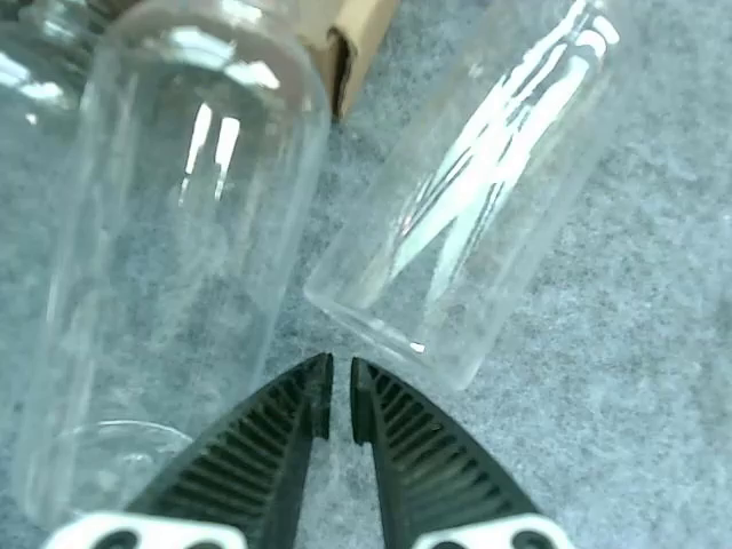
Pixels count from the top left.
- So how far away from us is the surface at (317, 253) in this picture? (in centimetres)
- 13.4 centimetres
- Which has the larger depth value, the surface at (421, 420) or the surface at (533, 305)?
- the surface at (533, 305)
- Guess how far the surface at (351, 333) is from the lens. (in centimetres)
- 13.3 centimetres
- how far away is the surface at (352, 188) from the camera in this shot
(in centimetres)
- 13.7 centimetres
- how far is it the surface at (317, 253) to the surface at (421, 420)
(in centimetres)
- 5.4 centimetres
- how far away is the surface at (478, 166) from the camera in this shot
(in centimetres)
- 14.1 centimetres
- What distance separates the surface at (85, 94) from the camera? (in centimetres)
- 13.2 centimetres
